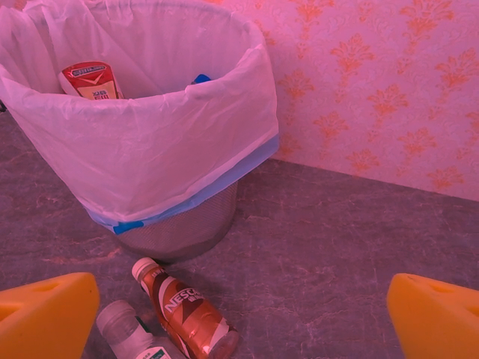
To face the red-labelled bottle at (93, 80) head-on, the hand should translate 17.5 cm left and 2.6 cm up.
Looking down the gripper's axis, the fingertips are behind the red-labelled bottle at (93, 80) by 28.7 cm.
